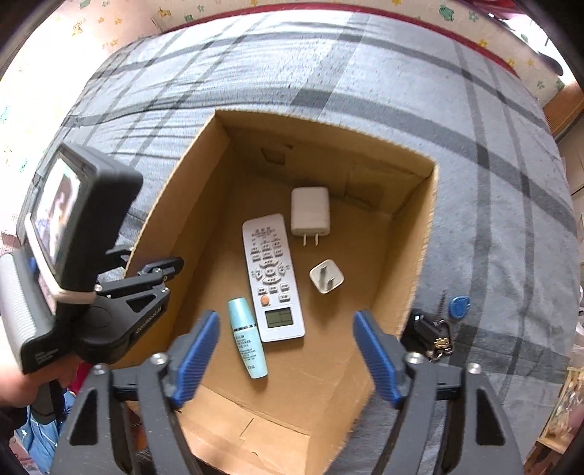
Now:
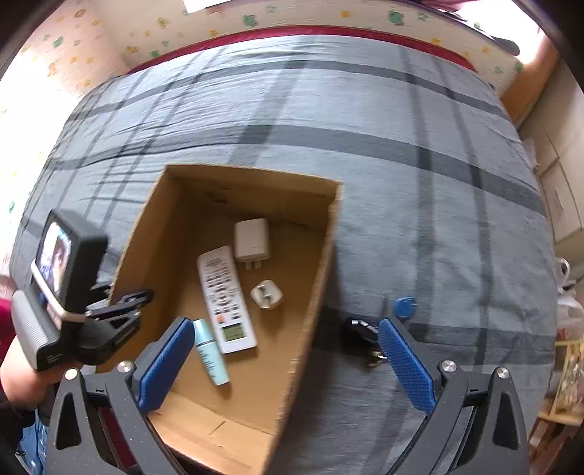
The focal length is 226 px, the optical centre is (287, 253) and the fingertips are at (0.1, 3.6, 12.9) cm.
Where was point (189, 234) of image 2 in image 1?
[231, 196]
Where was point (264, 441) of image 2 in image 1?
[299, 443]
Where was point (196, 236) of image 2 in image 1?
[241, 199]
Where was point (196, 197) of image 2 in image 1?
[245, 154]
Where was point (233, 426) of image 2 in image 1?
[264, 425]
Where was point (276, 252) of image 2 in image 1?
[337, 229]
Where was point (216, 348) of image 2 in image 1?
[258, 335]
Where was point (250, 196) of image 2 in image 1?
[314, 159]
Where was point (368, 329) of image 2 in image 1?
[426, 326]
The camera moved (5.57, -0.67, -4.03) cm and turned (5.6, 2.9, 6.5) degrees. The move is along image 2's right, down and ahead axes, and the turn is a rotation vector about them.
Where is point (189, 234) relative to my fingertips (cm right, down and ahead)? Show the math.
Match in image 1: (231, 196)
Lens distortion: too large to triangulate
Depth ≈ 32.0 cm
Right of the camera ≈ -15.0 cm
Down from the camera ≈ -2.8 cm
From the fingertips = (right, down, depth) − fingertips = (-15.0, -2.8, 32.0) − (0.1, 3.6, 12.9) = (-15.1, -6.4, 19.1) cm
If I closed now, would that point be between the fingertips? no
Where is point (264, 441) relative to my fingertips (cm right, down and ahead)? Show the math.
Match in image 1: (299, 443)
Lens distortion: too large to triangulate
Depth ≈ 20.3 cm
Right of the camera ≈ -2.9 cm
Down from the camera ≈ 22.9 cm
From the fingertips = (right, down, depth) − fingertips = (-2.9, 22.9, 20.3) − (0.1, 3.6, 12.9) = (-3.0, 19.3, 7.4) cm
If I closed now, would that point be between the fingertips? no
